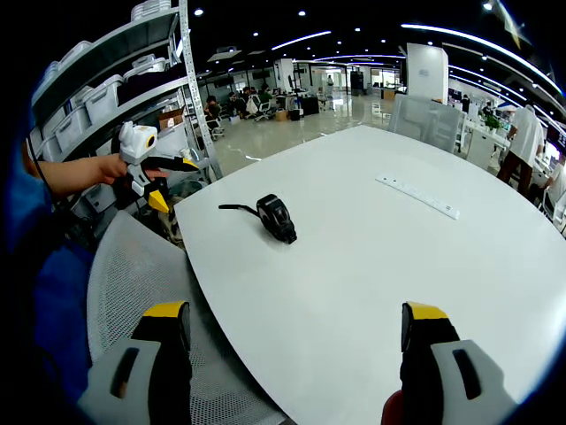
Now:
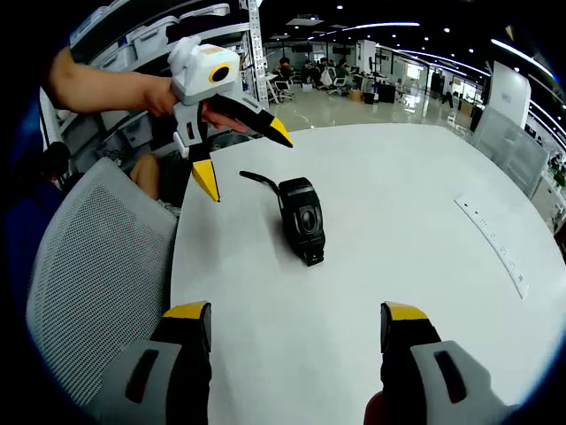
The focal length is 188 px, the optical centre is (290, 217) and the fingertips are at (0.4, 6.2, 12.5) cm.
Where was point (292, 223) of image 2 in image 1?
[273, 219]
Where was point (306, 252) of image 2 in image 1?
[286, 236]
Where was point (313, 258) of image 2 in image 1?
[291, 238]
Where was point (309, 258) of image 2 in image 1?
[288, 239]
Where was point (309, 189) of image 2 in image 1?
[276, 198]
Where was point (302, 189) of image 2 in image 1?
[272, 200]
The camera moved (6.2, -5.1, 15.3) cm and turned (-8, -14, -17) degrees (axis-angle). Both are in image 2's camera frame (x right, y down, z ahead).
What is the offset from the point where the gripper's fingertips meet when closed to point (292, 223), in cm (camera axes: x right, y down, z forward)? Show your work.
Same point in image 1: (273, 219)
Lens distortion: small
Corrected for the turn = (273, 219) rotated by (8, 14, 17) degrees = (323, 195)
Parallax in x = 323 - 292 = 31 px
Pixels from centre = 323 - 290 = 33 px
Depth = (focal length * move right - pixels from centre * move ahead) / parallax = (188 * 6.2 - 33 * 15.3) / 31 = (1165.6 - 504.9) / 31 = 660.7 / 31 = 21.3 cm
Right of the camera = (x - centre x) * depth / focal length = (292 - 290) * 21.3 / 188 = 0.2 cm
Down from the camera = (y - centre y) * depth / focal length = (223 - 217) * 21.3 / 188 = 0.7 cm
Offset = (right, down, depth) - fingertips = (0.2, 0.7, 21.3) - (0.4, 6.2, 12.5) = (-0.2, -5.5, 8.8) cm
Between the fingers? no
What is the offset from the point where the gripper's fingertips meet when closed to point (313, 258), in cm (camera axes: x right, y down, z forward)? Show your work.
Same point in image 1: (291, 238)
Lens distortion: small
Corrected for the turn = (291, 238) rotated by (8, 14, 17) degrees = (335, 218)
Parallax in y = 218 - 258 = -40 px
Pixels from centre = 218 - 217 = 1 px
Depth = (focal length * move down - pixels from centre * move ahead) / parallax = (188 * (-5.1) - 1 * 15.3) / (-40) = (-958.8 - 15.3) / (-40) = -974.1 / (-40) = 24.4 cm
Right of the camera ~ 3.1 cm
Down from the camera ~ 5.5 cm
Offset = (right, down, depth) - fingertips = (3.1, 5.5, 24.4) - (0.4, 6.2, 12.5) = (2.7, -0.7, 11.9) cm
Between the fingers? no
